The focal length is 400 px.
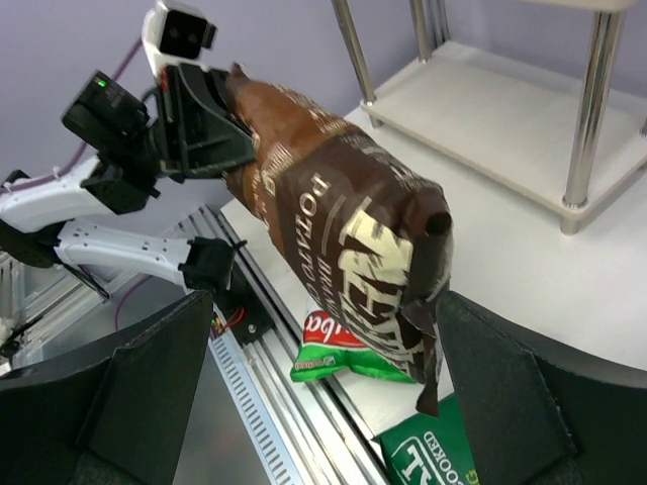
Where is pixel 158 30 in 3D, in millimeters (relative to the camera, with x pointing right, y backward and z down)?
(-148, -343, -190)

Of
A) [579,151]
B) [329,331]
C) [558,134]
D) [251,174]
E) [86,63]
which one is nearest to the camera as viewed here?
[251,174]

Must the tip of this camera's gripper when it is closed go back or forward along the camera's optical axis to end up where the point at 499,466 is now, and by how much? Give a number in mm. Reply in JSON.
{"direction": "back", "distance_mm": 53}

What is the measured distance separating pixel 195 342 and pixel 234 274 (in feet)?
1.929

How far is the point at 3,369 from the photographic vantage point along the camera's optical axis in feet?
2.812

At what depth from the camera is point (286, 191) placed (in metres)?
0.237

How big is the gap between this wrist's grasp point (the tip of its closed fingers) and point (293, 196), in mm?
97

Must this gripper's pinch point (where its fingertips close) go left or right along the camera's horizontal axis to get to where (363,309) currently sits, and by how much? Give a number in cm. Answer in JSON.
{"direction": "right", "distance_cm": 2.1}

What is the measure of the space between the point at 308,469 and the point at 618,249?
0.517m

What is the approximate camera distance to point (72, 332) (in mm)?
850

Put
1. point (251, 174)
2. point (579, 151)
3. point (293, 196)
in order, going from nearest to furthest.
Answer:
point (293, 196), point (251, 174), point (579, 151)

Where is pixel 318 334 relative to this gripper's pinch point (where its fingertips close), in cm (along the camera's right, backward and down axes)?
(-1.0, -40.5, 10.4)

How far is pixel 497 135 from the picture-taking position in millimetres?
650

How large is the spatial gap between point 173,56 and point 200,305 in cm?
31.2

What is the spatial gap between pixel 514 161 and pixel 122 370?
0.642m

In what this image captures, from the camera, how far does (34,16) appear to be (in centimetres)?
60.3

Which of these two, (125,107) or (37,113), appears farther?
(37,113)

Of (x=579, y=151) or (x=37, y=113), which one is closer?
(x=579, y=151)

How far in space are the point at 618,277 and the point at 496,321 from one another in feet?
1.758

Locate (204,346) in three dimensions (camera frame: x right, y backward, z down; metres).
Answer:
(-0.044, -0.142, 0.036)

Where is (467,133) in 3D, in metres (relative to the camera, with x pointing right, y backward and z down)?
(0.241, -0.677, -0.195)

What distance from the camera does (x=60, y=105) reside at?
681 millimetres

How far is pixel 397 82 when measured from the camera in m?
0.836

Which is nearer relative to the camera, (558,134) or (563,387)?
(563,387)

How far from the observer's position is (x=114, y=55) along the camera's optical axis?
26.72 inches

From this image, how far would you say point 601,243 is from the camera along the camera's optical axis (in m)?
0.555

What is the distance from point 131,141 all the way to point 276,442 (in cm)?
43.2
